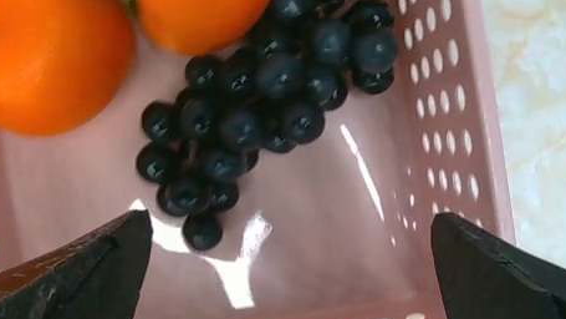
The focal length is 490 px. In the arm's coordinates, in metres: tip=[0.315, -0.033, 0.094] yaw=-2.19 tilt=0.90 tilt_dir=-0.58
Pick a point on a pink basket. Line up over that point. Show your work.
Pink basket: at (317, 285)
Going straight down, the gripper lands at: (302, 210)
Gap right in the image ≈ 0.007 m
Gap up in the image ≈ -0.036 m
Image right, in the arm's axes = (cos(yaw), sin(yaw)) = (cos(-2.19), sin(-2.19)) = (-0.580, -0.814)
Image up, in the arm's axes = (-sin(yaw), cos(yaw)) = (0.814, -0.580)
Move = gap right · image right + gap up · image up = 0.007 · (-0.580, -0.814) + (-0.036) · (0.814, -0.580) = (-0.033, 0.015) m
Goal = tip + move = (0.315, -0.033) + (-0.033, 0.015) = (0.282, -0.018) m
Length of the move = √((-0.033)² + 0.015²) = 0.036 m
Lined up already (within 0.02 m)? 0.036 ≥ 0.02, so no
